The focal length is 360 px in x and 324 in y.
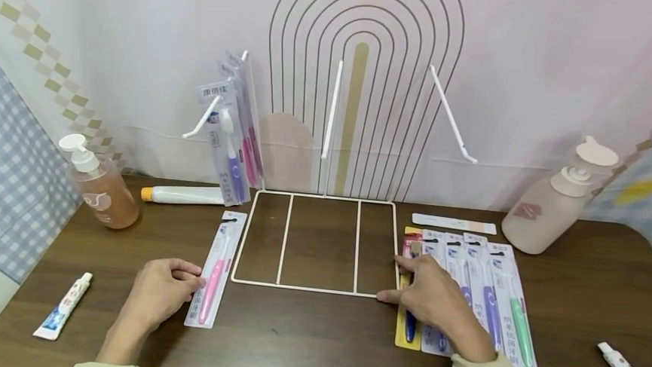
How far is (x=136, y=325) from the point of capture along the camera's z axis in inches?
15.06

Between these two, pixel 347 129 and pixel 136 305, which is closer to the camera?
pixel 136 305

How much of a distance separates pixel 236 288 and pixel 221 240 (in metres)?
0.097

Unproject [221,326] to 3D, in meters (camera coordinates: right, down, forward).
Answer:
(-0.148, 0.222, 0.481)

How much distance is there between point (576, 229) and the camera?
2.178 feet

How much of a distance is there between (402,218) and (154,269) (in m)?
0.419

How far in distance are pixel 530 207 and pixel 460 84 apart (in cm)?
24.0

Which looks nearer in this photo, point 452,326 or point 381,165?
point 452,326

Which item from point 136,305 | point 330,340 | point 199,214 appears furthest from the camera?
point 199,214

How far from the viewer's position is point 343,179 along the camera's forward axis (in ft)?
2.160

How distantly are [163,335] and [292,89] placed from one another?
0.426m

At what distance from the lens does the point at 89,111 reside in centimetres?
54.8

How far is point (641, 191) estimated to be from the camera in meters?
0.620

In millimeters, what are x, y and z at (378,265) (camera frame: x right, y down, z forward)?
(83, 146, 571)

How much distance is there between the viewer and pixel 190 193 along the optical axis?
0.632 metres

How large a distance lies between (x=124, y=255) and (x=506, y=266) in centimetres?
61.4

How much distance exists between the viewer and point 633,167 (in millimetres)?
590

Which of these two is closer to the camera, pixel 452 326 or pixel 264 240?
pixel 452 326

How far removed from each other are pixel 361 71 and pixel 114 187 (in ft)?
1.347

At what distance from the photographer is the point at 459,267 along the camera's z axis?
0.579 m

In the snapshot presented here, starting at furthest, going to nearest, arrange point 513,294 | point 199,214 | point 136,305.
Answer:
point 199,214
point 513,294
point 136,305

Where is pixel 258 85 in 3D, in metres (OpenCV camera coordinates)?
(-0.098, -0.158, 0.533)

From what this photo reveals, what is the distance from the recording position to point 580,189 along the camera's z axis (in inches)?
20.61
